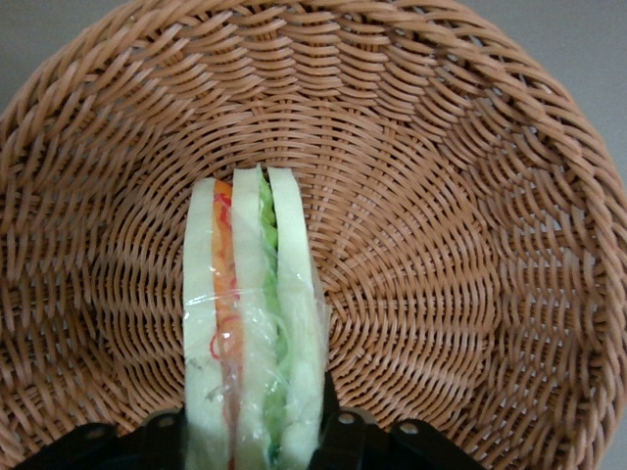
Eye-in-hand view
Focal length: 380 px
quick check: pixel (325, 257) or the sandwich at (252, 324) closer to cam?
sandwich at (252, 324)

What's the range from the camera to pixel (212, 393)? Use meters.
0.124

How much extra distance from the camera does pixel (483, 381) have compared with pixel (536, 219)? Use meters.
0.034

Estimate the real-world distance between pixel (427, 26) and the sandwich at (252, 324). Use meters.
0.126

quick check: pixel (334, 215) or pixel (427, 26) closer to cam?
pixel (427, 26)

Looking at this photo, what's the depth of pixel (572, 251)? Use meters.
0.162

